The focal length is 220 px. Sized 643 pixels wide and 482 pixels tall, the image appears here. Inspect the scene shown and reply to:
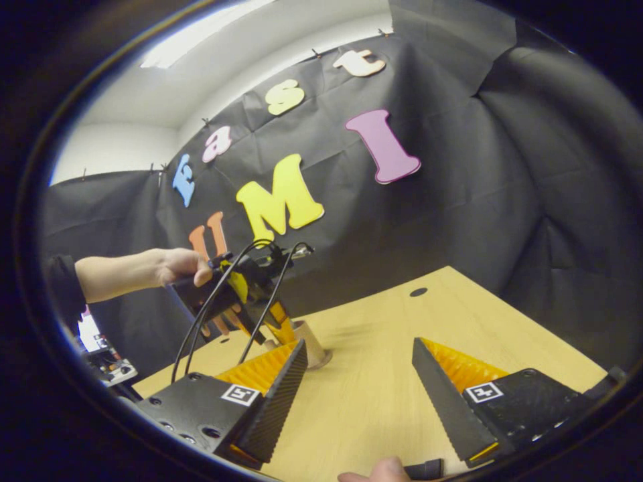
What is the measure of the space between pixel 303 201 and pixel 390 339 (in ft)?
2.003

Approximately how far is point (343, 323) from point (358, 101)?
3.004ft

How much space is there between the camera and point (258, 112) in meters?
0.908

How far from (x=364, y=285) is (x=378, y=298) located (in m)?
0.084

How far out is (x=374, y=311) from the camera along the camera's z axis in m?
0.571

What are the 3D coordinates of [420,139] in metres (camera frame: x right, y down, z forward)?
(0.313, -0.392, 0.588)

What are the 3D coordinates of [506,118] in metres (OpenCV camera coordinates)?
(0.575, -0.484, 0.394)

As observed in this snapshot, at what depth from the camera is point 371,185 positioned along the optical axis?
0.672m

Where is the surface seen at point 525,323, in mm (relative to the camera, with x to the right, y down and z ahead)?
(303, 144, 191)

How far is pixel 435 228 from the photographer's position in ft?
2.035

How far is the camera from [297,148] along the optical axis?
2.671ft

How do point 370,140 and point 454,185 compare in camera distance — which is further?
point 370,140

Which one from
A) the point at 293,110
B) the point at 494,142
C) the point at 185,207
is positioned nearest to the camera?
the point at 494,142

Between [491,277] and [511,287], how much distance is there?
0.110m

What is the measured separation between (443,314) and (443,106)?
2.539 ft

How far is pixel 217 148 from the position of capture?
102.8cm

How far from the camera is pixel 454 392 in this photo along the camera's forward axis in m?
0.058

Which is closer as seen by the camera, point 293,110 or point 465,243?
point 465,243

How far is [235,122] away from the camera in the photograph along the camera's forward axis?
3.188ft

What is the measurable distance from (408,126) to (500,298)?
777mm

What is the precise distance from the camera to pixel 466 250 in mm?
587

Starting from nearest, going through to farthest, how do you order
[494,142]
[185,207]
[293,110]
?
[494,142] → [293,110] → [185,207]

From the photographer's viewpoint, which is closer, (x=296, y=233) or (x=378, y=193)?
(x=378, y=193)
